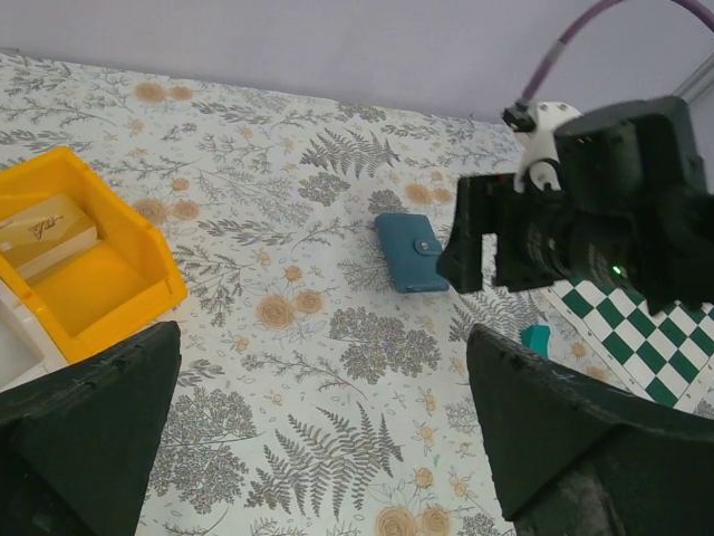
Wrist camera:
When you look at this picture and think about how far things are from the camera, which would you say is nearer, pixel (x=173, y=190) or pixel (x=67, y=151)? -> Pixel (x=67, y=151), it seems.
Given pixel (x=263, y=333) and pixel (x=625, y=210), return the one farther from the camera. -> Pixel (x=263, y=333) is further.
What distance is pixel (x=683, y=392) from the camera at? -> Roughly 25.3 inches.
